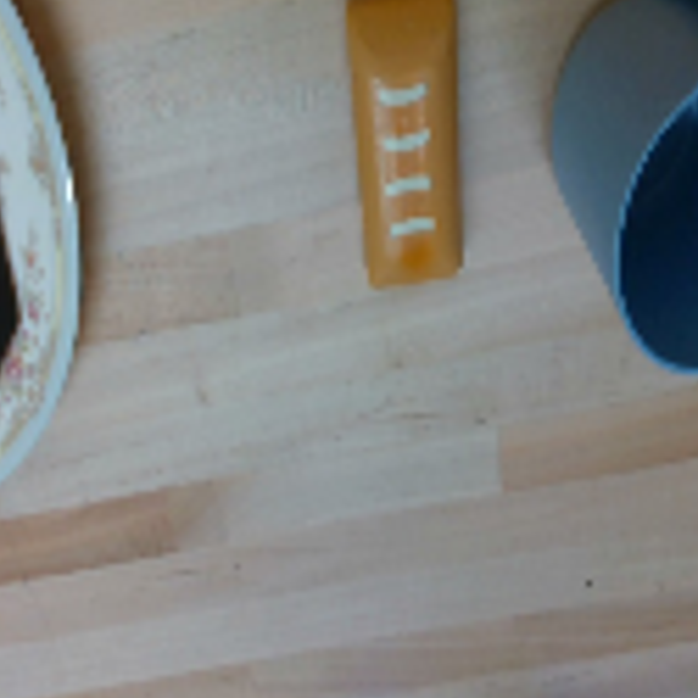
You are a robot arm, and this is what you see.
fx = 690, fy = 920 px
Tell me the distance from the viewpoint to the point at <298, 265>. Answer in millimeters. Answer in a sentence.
From the viewpoint of this photo, the point at <298, 265> is 340 mm away.

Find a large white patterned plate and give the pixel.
<25, 248>

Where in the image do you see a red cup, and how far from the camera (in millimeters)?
I don't see a red cup.

